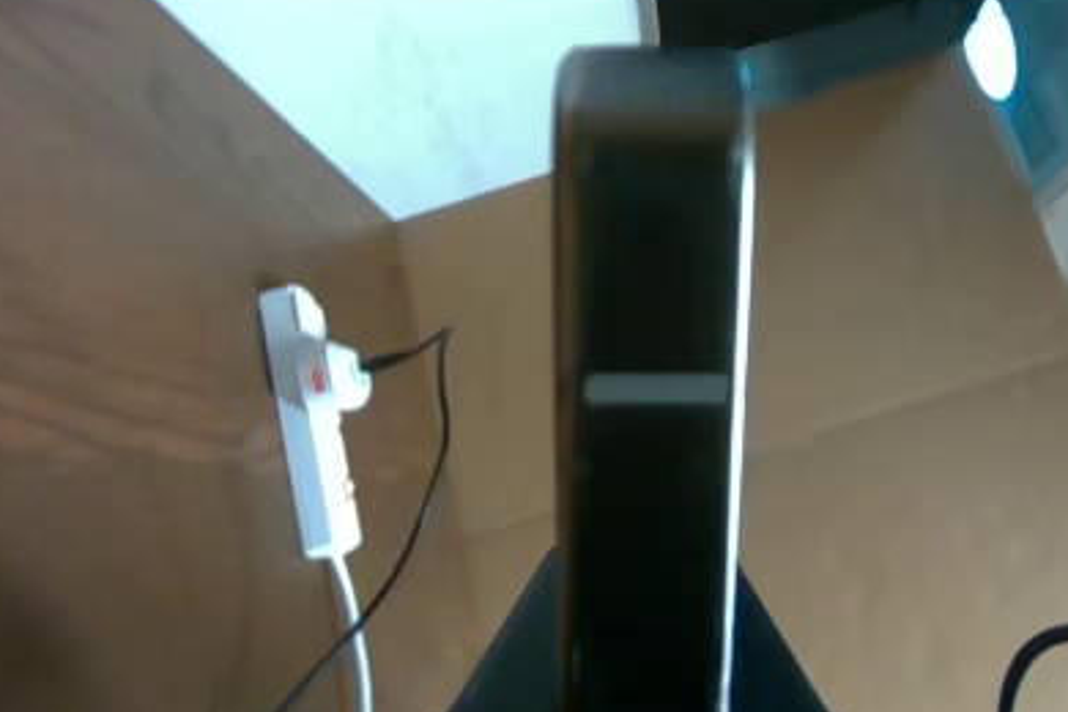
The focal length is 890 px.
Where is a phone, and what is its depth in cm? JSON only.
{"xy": [653, 116], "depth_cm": 5.6}
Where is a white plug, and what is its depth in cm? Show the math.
Position in the image: (313, 368)
Endpoints: (303, 288), (353, 549)
Span in the image = √((353 - 303)² + (549 - 288)²) = 266 px
Physical span ≈ 20.4 cm
Distance from the camera = focal length × physical span / span in the image = 890 × 20.4 / 266 = 68.3 cm
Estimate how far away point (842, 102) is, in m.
1.126
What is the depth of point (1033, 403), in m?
1.023
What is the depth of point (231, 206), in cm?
68.4
